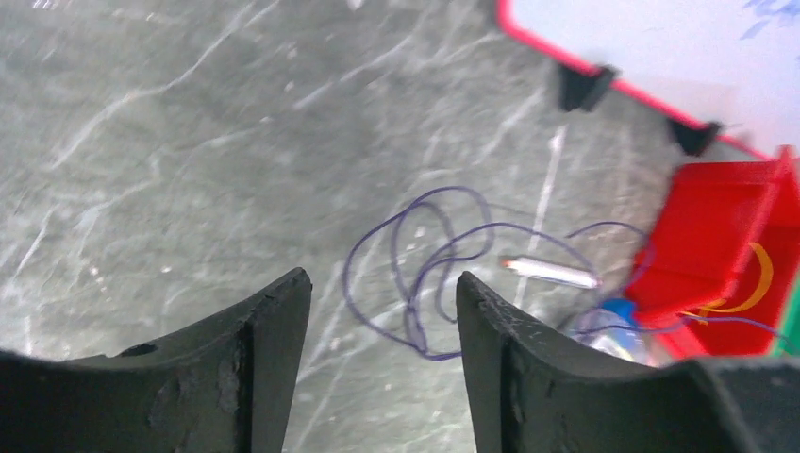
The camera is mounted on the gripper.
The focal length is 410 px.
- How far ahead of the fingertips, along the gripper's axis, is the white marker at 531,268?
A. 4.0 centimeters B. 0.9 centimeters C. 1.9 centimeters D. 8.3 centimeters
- D
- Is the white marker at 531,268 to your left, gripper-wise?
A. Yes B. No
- B
